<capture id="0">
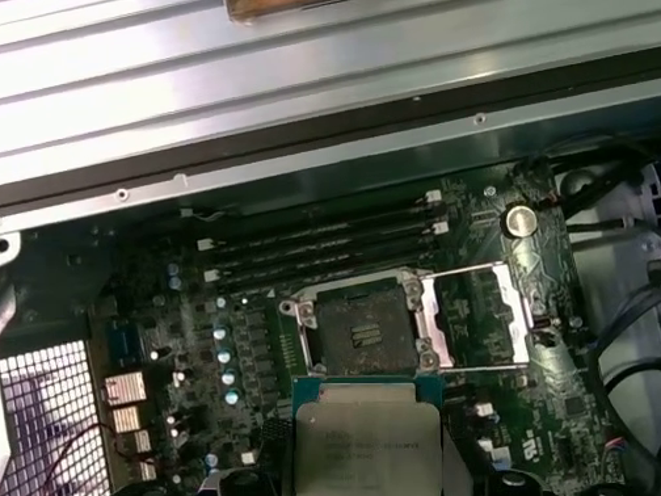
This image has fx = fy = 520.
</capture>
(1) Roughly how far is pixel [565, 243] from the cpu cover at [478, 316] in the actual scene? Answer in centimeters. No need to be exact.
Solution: 8 centimetres.
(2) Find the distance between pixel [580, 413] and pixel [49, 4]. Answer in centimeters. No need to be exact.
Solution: 47 centimetres.
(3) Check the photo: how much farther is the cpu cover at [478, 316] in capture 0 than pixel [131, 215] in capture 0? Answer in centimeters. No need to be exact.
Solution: 6 centimetres.
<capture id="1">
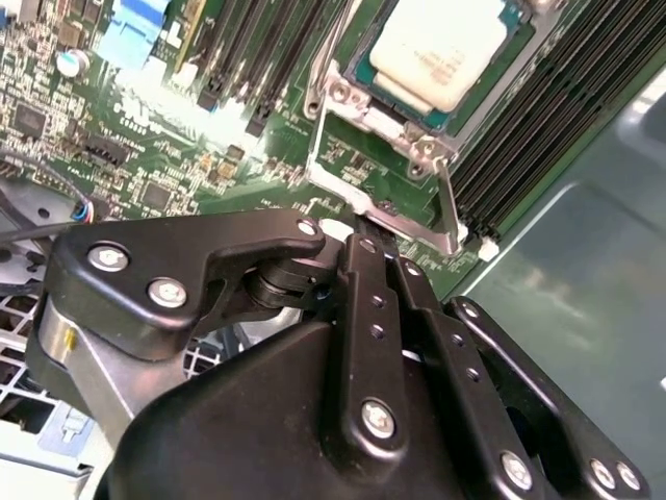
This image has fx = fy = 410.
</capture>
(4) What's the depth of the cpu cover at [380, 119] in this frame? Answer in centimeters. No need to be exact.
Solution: 18 centimetres.
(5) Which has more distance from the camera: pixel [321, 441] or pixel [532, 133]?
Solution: Pixel [532, 133].
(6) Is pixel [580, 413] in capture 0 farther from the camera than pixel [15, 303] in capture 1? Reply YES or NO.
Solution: YES.
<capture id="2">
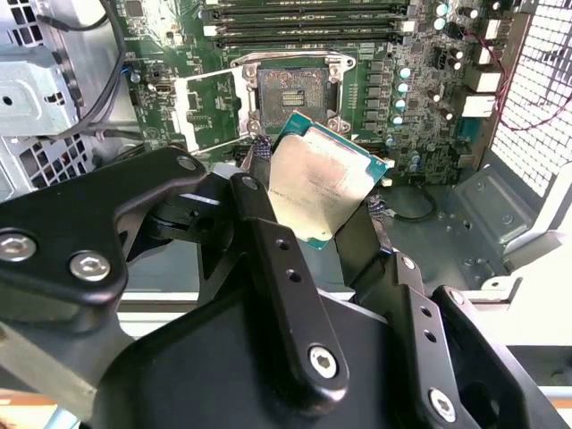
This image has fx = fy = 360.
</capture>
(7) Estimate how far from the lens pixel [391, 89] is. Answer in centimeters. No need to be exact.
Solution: 30 centimetres.
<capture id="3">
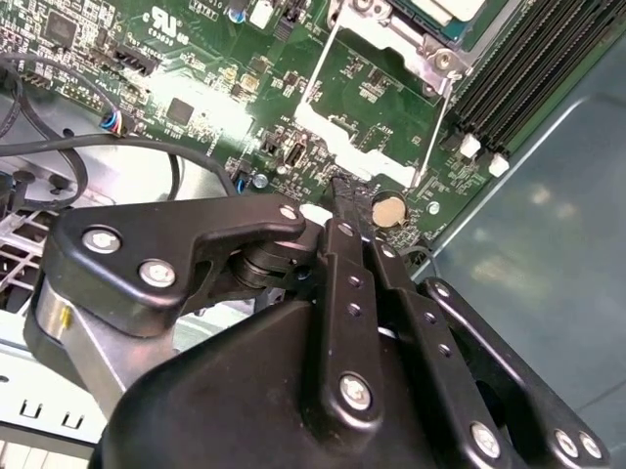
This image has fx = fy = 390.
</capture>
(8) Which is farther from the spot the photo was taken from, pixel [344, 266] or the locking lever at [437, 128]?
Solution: The locking lever at [437, 128].
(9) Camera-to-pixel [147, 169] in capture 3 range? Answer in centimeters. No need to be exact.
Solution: 22 centimetres.
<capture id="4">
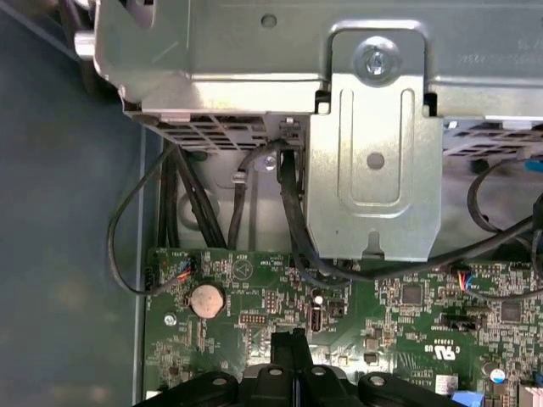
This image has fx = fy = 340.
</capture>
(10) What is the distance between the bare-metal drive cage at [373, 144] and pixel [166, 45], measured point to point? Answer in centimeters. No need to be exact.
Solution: 8 centimetres.
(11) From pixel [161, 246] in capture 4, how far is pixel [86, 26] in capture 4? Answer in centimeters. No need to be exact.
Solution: 13 centimetres.
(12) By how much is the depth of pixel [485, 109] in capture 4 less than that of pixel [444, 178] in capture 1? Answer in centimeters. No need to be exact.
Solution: 7 centimetres.
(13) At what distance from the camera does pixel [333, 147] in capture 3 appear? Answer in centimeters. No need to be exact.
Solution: 15 centimetres.
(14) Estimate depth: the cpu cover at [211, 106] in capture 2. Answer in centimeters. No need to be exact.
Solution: 31 centimetres.
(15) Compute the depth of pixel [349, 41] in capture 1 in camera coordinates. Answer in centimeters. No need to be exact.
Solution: 16 centimetres.
